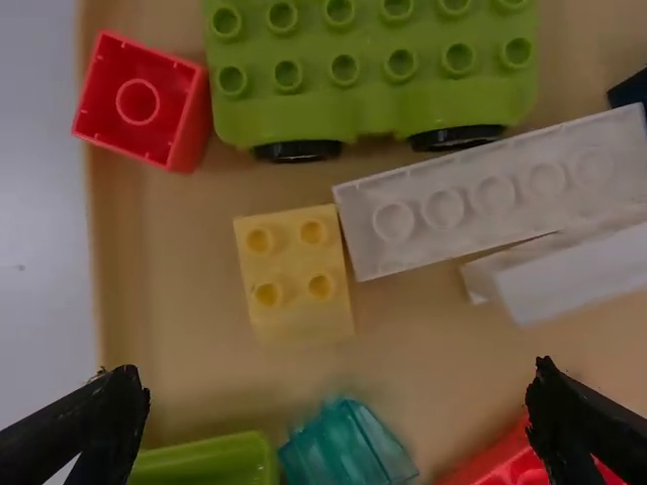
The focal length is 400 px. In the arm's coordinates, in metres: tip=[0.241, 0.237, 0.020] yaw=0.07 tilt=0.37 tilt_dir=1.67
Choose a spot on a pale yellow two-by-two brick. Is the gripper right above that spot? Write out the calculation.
Pale yellow two-by-two brick: pixel (295, 272)
Where the gripper would land: (335, 343)
Gap right in the image ≈ -0.012 m
Gap up in the image ≈ 0.025 m
Image right, in the arm's axes = (cos(yaw), sin(yaw)) = (cos(0.07), sin(0.07)) = (0.998, 0.070)
Image up, in the arm's axes = (-sin(yaw), cos(yaw)) = (-0.070, 0.998)
Move = gap right * image right + gap up * image up = -0.012 * (0.998, 0.070) + 0.025 * (-0.070, 0.998) = (-0.014, 0.024) m
Target = tip + move = (0.241, 0.237) + (-0.014, 0.024) = (0.227, 0.261) m
Length of the move = sqrt((-0.014)^2 + 0.024^2) = 0.028 m
Lined up (within 0.02 m)? 0.028 >= 0.02, so no
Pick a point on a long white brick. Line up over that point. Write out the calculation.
Long white brick: pixel (484, 191)
Where the gripper would land: (335, 343)
Gap right in the image ≈ 0.048 m
Gap up in the image ≈ 0.049 m
Image right, in the arm's axes = (cos(yaw), sin(yaw)) = (cos(0.07), sin(0.07)) = (0.998, 0.070)
Image up, in the arm's axes = (-sin(yaw), cos(yaw)) = (-0.070, 0.998)
Move = gap right * image right + gap up * image up = 0.048 * (0.998, 0.070) + 0.049 * (-0.070, 0.998) = (0.044, 0.052) m
Target = tip + move = (0.241, 0.237) + (0.044, 0.052) = (0.285, 0.289) m
Length of the move = sqrt(0.044^2 + 0.052^2) = 0.068 m
Lined up before the move (within 0.02 m)? 0.068 >= 0.02, so no
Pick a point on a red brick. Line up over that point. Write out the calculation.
Red brick: pixel (142, 102)
Where the gripper would land: (335, 343)
Gap right in the image ≈ -0.061 m
Gap up in the image ≈ 0.077 m
Image right, in the arm's axes = (cos(yaw), sin(yaw)) = (cos(0.07), sin(0.07)) = (0.998, 0.070)
Image up, in the arm's axes = (-sin(yaw), cos(yaw)) = (-0.070, 0.998)
Move = gap right * image right + gap up * image up = -0.061 * (0.998, 0.070) + 0.077 * (-0.070, 0.998) = (-0.066, 0.073) m
Target = tip + move = (0.241, 0.237) + (-0.066, 0.073) = (0.175, 0.310) m
Length of the move = sqrt((-0.066)^2 + 0.073^2) = 0.098 m
Lined up before the move (within 0.02 m)? 0.098 >= 0.02, so no
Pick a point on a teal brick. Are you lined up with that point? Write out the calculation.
Teal brick: pixel (350, 445)
Where the gripper would land: (335, 343)
Gap right in the image ≈ 0.005 m
Gap up in the image ≈ -0.039 m
Image right, in the arm's axes = (cos(yaw), sin(yaw)) = (cos(0.07), sin(0.07)) = (0.998, 0.070)
Image up, in the arm's axes = (-sin(yaw), cos(yaw)) = (-0.070, 0.998)
Move = gap right * image right + gap up * image up = 0.005 * (0.998, 0.070) + (-0.039) * (-0.070, 0.998) = (0.008, -0.039) m
Target = tip + move = (0.241, 0.237) + (0.008, -0.039) = (0.249, 0.198) m
Length of the move = sqrt(0.008^2 + (-0.039)^2) = 0.040 m
Lined up (within 0.02 m)? 0.040 >= 0.02, so no
